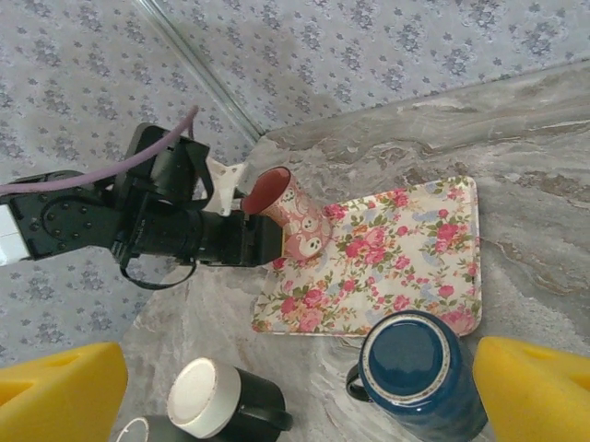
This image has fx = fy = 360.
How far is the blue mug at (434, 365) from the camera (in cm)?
26.6
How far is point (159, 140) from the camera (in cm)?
32.3
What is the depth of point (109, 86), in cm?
73.1
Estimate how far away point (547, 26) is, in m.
0.49
